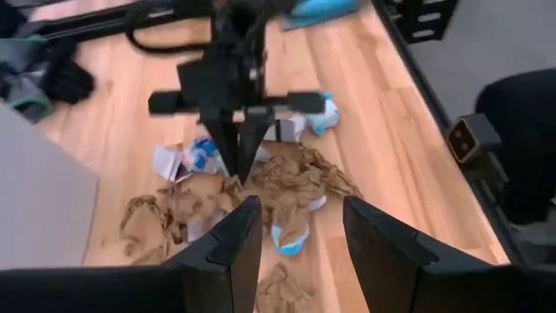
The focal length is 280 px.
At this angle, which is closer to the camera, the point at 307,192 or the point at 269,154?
the point at 307,192

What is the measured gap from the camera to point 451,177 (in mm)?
344

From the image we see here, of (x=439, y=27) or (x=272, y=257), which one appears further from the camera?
(x=439, y=27)

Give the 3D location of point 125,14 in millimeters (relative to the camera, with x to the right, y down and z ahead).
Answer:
(-339, -318, 610)

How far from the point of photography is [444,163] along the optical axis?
355 millimetres

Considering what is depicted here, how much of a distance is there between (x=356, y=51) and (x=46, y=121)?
1.814ft

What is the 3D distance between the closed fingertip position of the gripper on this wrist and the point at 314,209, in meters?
0.232

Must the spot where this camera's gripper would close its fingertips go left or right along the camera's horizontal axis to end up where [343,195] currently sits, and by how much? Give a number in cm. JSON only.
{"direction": "right", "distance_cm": 6.6}

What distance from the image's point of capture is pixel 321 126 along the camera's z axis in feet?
1.278

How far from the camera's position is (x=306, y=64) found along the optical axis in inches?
18.64

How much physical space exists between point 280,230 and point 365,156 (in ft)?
0.510

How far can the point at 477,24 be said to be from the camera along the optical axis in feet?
5.012

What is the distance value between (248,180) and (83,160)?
284 mm

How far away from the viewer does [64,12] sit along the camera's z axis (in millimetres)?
662

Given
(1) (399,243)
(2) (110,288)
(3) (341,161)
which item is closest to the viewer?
(2) (110,288)

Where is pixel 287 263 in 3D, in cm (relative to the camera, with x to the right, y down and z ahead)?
(0.8, 11.8, 32.0)

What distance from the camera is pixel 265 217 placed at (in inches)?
12.48

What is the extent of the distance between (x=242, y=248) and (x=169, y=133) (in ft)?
1.342

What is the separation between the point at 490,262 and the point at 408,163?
13.6 cm

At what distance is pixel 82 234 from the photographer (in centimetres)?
36.0

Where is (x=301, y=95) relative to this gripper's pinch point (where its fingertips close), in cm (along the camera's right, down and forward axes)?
(1.0, -7.9, 15.6)

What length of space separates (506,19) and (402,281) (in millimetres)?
2049

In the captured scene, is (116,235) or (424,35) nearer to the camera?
(116,235)

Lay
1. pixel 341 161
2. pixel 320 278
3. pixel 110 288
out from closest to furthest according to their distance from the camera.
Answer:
pixel 110 288
pixel 320 278
pixel 341 161

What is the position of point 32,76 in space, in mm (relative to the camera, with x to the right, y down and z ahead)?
(-449, -151, 505)

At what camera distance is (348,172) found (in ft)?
1.196

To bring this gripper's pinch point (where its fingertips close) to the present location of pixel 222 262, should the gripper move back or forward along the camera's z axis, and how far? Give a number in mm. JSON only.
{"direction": "back", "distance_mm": 51}
